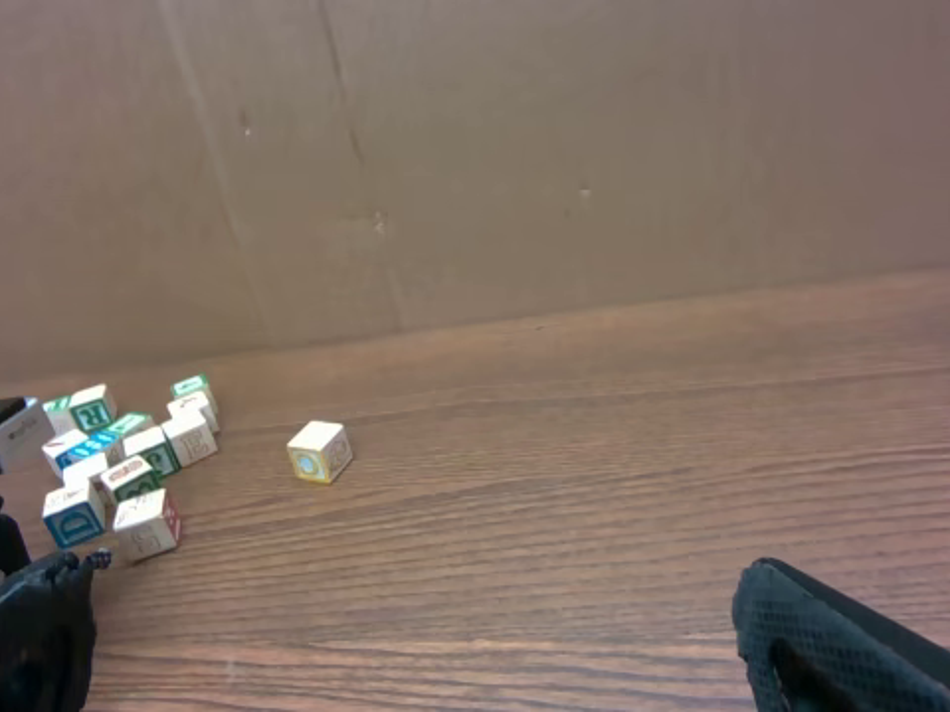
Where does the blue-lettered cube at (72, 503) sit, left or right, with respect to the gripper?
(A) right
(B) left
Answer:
(B)
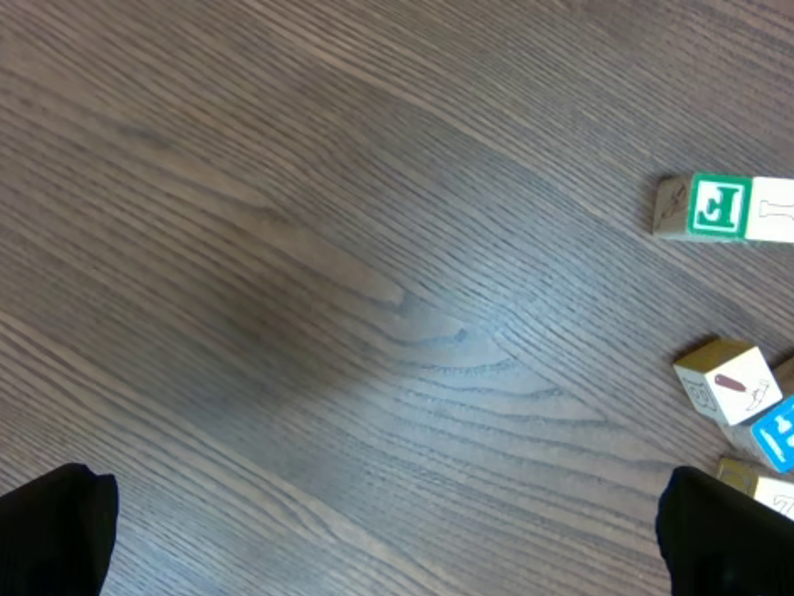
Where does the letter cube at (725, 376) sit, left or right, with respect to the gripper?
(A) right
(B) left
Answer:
(A)
